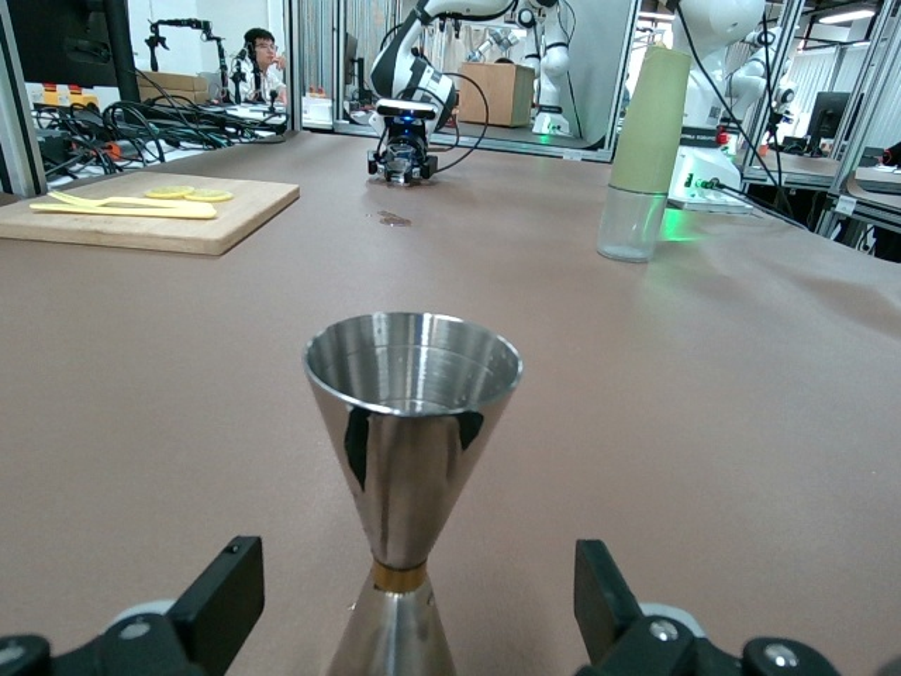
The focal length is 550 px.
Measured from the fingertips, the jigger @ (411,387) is 5.8 centimeters away.
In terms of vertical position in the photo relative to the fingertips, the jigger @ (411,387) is further up.
